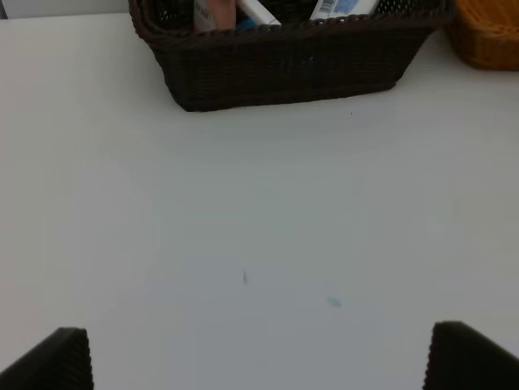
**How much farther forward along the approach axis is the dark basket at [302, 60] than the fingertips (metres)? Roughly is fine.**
About 0.37m.

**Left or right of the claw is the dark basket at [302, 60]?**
Easy: right.

